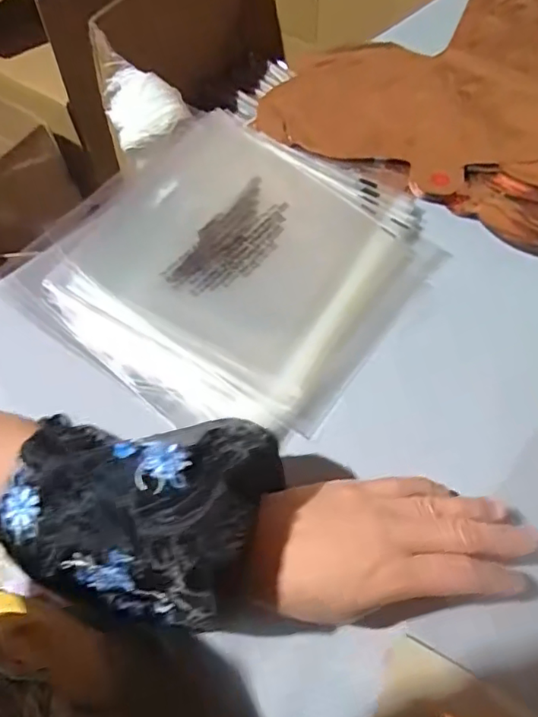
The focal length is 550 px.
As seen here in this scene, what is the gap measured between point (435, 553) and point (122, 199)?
0.365m

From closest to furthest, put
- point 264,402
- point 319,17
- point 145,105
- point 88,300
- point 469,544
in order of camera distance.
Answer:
point 469,544 → point 264,402 → point 88,300 → point 145,105 → point 319,17

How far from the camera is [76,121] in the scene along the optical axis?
1.051 meters

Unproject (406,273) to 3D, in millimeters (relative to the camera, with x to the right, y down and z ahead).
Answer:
(108, -67, 433)

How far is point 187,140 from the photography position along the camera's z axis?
0.486 m

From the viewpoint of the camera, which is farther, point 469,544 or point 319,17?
point 319,17

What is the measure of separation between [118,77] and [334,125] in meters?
0.417

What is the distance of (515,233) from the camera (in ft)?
1.478

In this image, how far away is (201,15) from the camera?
3.431ft

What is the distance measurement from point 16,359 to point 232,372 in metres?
0.166

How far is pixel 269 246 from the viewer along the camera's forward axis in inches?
17.25

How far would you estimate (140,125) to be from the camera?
2.323ft

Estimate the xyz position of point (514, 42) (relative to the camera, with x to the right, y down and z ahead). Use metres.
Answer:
(0.238, -0.308, 0.536)

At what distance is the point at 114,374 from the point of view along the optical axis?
0.403 meters

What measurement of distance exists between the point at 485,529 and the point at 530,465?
107 millimetres

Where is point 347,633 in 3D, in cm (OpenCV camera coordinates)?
(4.6, 16.1, 32.4)

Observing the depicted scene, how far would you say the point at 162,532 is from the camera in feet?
0.820

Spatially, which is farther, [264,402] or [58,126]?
[58,126]

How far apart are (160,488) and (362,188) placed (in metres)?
0.321

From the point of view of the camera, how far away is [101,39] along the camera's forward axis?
85.5 cm

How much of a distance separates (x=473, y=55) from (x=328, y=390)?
1.249 ft

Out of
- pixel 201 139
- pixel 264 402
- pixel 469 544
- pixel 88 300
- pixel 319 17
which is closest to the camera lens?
pixel 469 544

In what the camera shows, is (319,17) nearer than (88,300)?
No
